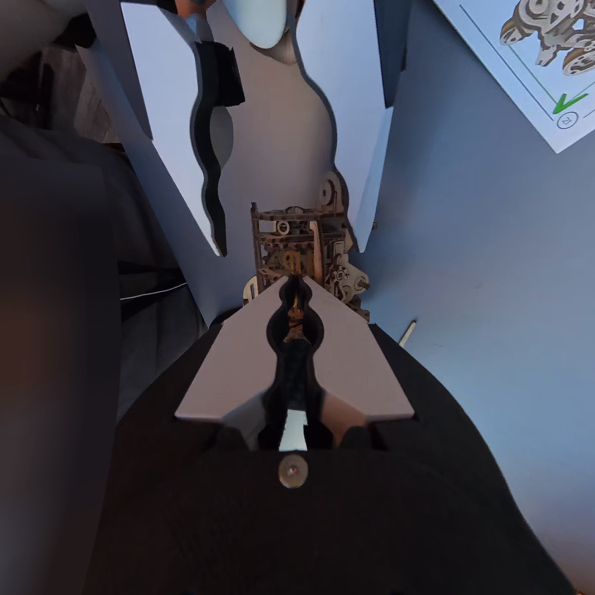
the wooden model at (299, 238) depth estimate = 14.4 centimetres.
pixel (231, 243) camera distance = 26.7 centimetres.
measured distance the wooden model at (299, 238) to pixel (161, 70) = 8.9 centimetres.
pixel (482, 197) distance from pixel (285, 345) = 19.0 centimetres.
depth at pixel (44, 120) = 201.5 centimetres.
